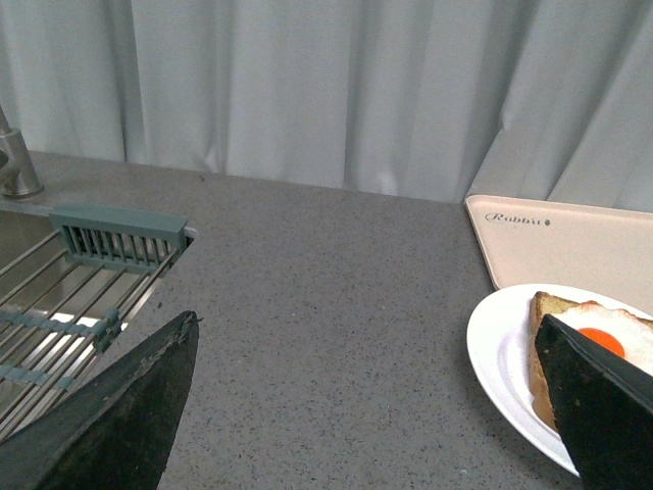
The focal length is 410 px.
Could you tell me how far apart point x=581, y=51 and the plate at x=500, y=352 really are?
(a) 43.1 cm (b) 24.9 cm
(a)
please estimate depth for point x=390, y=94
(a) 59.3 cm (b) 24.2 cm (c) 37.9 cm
(a)
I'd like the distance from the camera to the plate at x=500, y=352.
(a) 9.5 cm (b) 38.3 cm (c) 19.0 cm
(b)
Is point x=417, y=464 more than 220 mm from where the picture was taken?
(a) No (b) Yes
(b)
